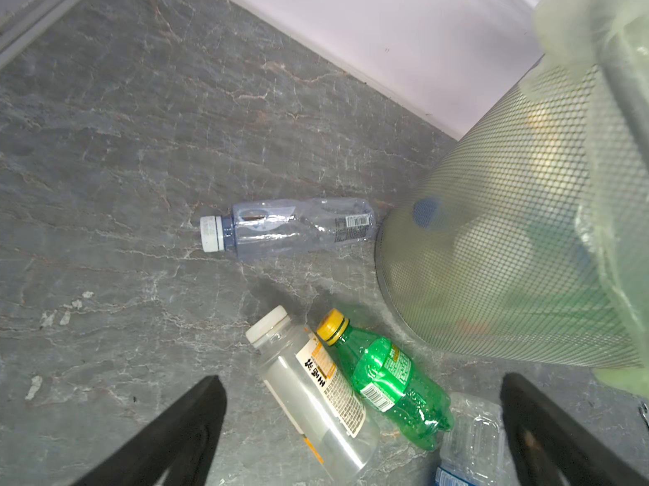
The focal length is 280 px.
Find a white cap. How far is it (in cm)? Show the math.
Location: (212, 239)
Endpoints: (209, 216), (213, 251)
Span in the image = sqrt((213 - 209)^2 + (251 - 216)^2) = 35 px
True span: about 3.1 cm
Distance = focal length * true span / span in the image = 280 * 3.1 / 35 = 24.8 cm
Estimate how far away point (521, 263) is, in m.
0.190
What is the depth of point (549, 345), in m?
0.206
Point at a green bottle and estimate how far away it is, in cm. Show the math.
Location: (402, 394)
Endpoints: (324, 319), (443, 430)
Span in the image = sqrt((443 - 324)^2 + (430 - 319)^2) = 163 px
True span: about 15.9 cm
Distance = focal length * true span / span in the image = 280 * 15.9 / 163 = 27.3 cm
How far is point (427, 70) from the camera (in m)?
0.466
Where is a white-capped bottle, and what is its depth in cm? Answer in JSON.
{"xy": [325, 409], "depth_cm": 23.8}
